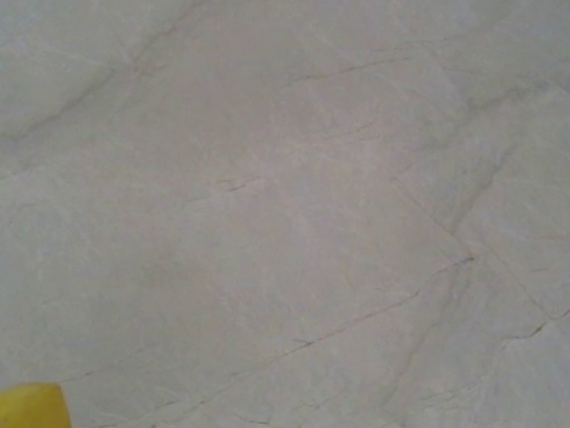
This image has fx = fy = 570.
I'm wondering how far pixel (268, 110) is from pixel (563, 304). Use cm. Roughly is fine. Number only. 19
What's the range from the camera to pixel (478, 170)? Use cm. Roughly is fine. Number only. 29
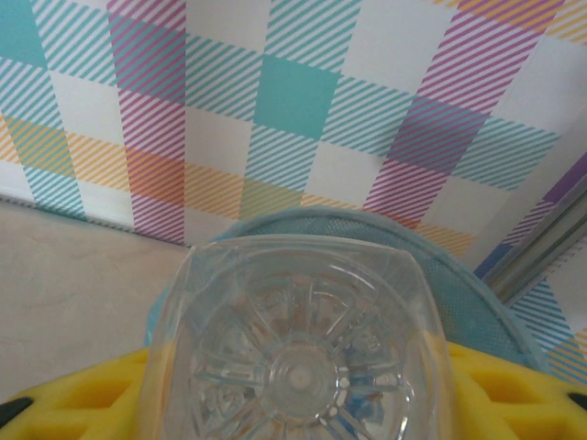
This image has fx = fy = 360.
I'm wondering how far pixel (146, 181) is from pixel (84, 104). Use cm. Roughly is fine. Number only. 13
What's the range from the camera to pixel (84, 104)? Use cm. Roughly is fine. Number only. 47
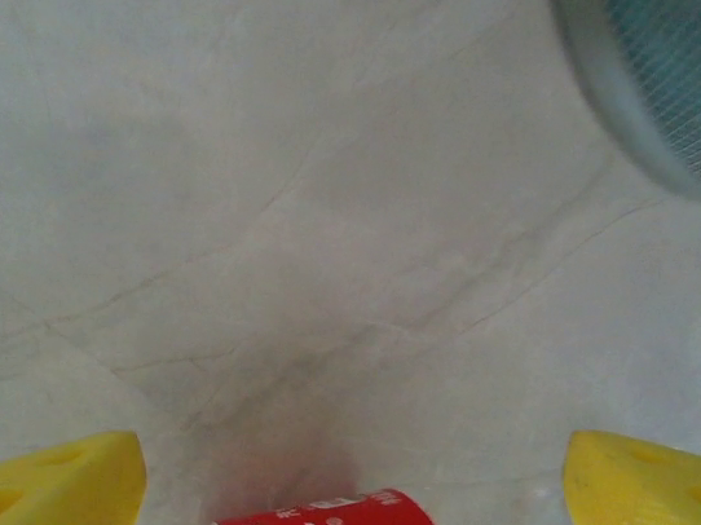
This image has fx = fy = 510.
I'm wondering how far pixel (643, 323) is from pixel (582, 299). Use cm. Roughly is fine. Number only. 3
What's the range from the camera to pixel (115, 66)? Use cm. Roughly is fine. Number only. 11
